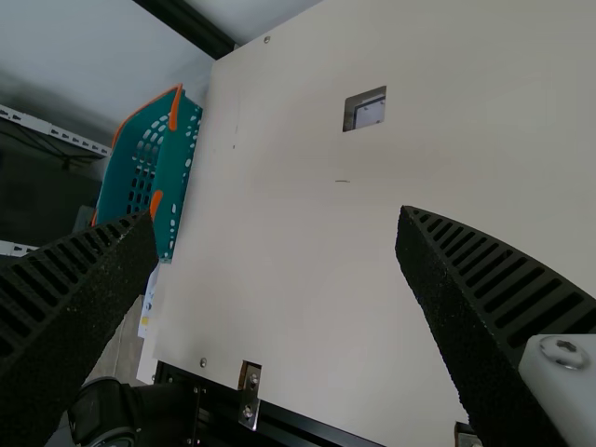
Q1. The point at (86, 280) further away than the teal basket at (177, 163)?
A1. No.

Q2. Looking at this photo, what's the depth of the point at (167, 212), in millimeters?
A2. Approximately 698 millimeters.

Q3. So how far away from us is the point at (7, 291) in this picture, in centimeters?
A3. Approximately 7.0 centimeters.

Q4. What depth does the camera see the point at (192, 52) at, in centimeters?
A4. Approximately 84.9 centimeters.

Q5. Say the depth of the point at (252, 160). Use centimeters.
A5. Approximately 60.2 centimeters.

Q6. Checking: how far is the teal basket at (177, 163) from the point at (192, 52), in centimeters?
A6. Approximately 31.2 centimeters.

